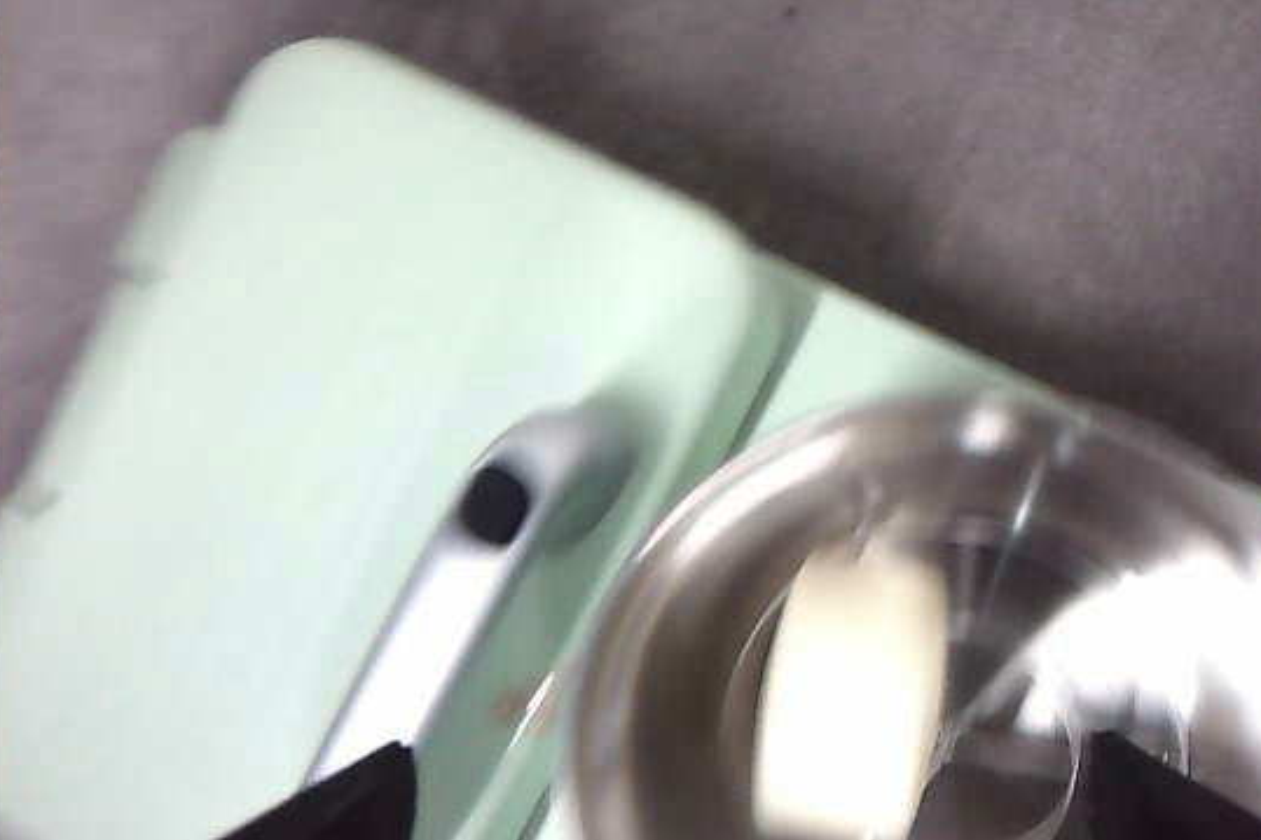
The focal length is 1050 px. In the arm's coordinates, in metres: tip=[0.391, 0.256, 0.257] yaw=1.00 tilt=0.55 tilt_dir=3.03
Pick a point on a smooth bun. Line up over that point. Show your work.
Smooth bun: at (845, 691)
Going straight down, the gripper lands at: (868, 718)
Offset right in the image ≈ -0.005 m
Offset up in the image ≈ 0.005 m
Image right, in the arm's axes = (cos(yaw), sin(yaw)) = (cos(1.00), sin(1.00)) = (0.540, 0.841)
Image up, in the arm's axes = (-sin(yaw), cos(yaw)) = (-0.841, 0.540)
Move = offset right * image right + offset up * image up = -0.005 * (0.540, 0.841) + 0.005 * (-0.841, 0.540) = (-0.007, -0.002) m
Goal = tip + move = (0.391, 0.256) + (-0.007, -0.002) = (0.384, 0.254) m
Length of the move = sqrt((-0.007)^2 + (-0.002)^2) = 0.007 m
Lined up before the move (within 0.02 m)? 0.007 < 0.02, so yes
